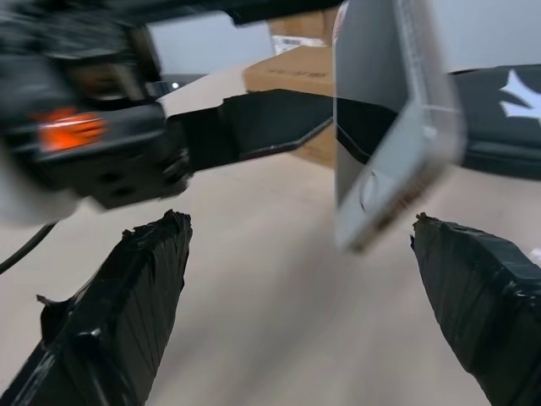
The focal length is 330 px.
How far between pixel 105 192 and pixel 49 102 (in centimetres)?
2.6

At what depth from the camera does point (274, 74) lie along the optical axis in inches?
12.91

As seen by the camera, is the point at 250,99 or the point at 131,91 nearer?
the point at 131,91

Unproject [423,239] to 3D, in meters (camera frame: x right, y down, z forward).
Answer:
(0.044, 0.010, 0.094)

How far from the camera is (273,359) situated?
0.606ft

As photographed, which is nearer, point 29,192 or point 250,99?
point 29,192

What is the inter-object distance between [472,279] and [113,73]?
0.090 meters

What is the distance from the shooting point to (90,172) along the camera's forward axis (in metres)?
0.082

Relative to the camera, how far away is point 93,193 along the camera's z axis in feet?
0.297

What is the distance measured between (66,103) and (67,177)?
0.72 inches

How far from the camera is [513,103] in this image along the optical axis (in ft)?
0.925

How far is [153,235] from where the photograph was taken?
0.264 ft

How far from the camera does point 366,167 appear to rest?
0.330ft

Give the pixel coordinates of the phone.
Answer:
(380,126)

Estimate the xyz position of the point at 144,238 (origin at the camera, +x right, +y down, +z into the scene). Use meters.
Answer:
(-0.029, 0.008, 0.078)

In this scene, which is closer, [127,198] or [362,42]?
[127,198]

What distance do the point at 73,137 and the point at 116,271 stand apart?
0.109 feet

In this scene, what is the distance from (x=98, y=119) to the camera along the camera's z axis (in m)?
0.076
